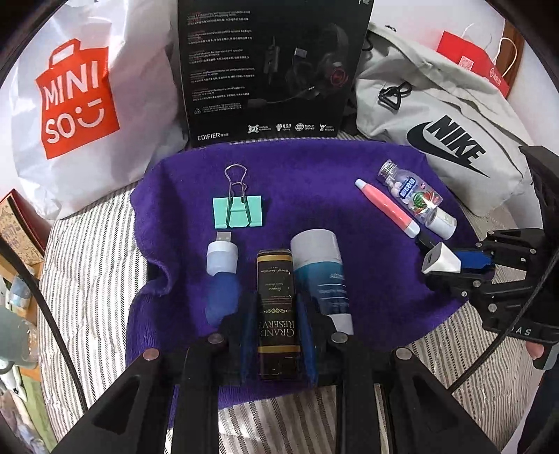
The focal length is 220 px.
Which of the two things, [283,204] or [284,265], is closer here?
[284,265]

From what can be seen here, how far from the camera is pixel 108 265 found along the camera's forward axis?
0.524ft

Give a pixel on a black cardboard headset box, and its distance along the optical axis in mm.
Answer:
(269, 66), 175 mm

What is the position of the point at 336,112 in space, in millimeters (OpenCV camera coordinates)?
(82, -178, 248)

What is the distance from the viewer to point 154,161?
0.200 meters

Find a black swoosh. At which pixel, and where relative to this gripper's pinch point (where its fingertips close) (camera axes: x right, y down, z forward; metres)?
(435,149), offset (0.222, -0.165, 0.086)

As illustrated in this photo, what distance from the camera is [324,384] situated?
0.209 ft

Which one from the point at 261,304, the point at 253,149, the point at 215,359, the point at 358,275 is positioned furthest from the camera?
the point at 253,149

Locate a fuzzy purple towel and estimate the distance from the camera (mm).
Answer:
[314, 181], 221 mm

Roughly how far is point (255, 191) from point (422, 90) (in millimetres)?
281

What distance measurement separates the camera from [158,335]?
0.106m

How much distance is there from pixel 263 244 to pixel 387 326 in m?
0.125

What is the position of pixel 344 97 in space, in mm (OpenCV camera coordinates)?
(91, -192, 228)

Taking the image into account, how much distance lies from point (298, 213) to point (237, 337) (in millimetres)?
140

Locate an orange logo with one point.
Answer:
(77, 94)

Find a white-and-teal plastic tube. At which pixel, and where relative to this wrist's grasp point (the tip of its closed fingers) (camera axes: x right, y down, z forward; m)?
[323, 276], offset (0.030, -0.014, 0.001)

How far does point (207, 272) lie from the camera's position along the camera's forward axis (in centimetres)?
16.0

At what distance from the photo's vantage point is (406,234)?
0.199 m

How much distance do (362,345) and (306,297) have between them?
45 millimetres

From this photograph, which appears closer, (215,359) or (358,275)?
(215,359)

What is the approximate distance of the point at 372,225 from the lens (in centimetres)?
20.0

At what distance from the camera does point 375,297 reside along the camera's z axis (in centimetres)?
16.2
